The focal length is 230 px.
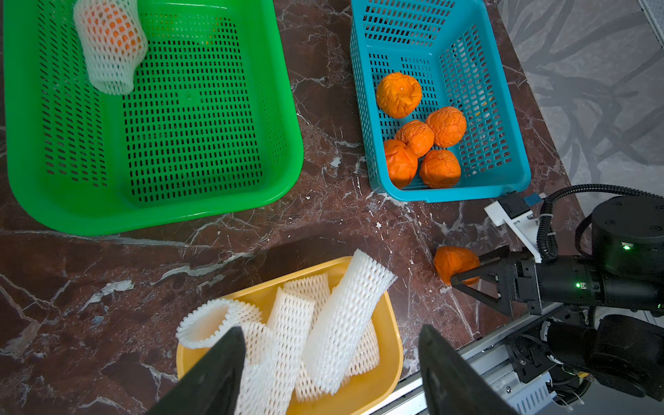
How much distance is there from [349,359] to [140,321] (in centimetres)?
25.5

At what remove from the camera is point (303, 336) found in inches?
10.90

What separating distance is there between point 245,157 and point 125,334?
9.99 inches

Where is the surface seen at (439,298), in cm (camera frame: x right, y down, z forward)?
(18.5, 14.6, 39.5)

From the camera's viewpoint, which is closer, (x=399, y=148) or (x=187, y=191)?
(x=187, y=191)

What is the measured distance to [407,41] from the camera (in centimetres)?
46.6

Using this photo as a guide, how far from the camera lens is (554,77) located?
0.597 m

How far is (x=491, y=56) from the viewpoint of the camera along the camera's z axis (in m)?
0.400

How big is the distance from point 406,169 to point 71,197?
39.9 centimetres

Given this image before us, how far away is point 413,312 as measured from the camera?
14.86 inches

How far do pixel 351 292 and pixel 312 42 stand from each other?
0.422 meters

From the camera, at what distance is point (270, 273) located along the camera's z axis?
1.094ft

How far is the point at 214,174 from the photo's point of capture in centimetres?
33.6

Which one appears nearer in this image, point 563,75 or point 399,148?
point 399,148

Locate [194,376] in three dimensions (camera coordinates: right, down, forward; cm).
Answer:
(-4.0, 4.7, 6.9)

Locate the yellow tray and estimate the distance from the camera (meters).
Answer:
(390, 359), 0.300 meters

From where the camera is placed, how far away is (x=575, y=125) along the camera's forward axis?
0.577 m
